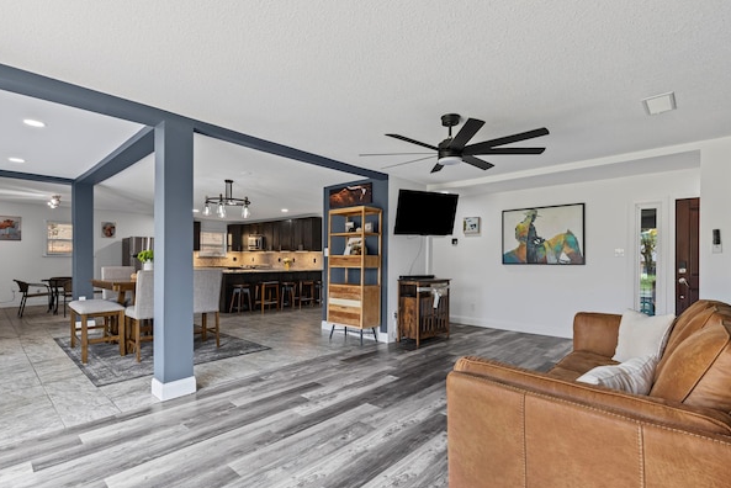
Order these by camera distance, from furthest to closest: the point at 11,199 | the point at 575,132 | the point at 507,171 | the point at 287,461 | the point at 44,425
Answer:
the point at 11,199 → the point at 507,171 → the point at 575,132 → the point at 44,425 → the point at 287,461

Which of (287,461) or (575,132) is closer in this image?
(287,461)

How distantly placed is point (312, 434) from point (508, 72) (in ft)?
8.73

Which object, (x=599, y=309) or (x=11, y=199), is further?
(x=11, y=199)

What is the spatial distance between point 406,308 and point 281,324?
7.87 feet

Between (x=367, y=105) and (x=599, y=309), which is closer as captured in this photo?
(x=367, y=105)

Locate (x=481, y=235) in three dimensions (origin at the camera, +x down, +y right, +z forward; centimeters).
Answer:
(-14, 198, 663)

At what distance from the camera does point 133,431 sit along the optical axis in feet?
8.21

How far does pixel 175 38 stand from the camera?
207 centimetres

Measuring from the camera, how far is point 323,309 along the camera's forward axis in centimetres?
614

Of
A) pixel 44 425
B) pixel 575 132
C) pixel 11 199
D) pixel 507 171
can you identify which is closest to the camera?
pixel 44 425

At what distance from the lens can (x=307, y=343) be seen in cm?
515

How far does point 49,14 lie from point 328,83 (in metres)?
1.51

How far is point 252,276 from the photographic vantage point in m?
8.19

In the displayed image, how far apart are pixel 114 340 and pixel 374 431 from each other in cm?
373

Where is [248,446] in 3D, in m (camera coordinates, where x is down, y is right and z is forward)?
(1.24, -0.72, 2.34)

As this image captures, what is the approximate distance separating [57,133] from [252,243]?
796 cm

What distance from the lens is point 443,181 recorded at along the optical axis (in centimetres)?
604

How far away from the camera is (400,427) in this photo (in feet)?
8.66

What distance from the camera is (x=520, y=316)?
614 cm

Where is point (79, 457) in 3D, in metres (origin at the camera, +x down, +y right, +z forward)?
(1.23, -1.65, 2.18)

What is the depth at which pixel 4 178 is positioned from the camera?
551 cm

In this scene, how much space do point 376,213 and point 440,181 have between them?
1.27 metres
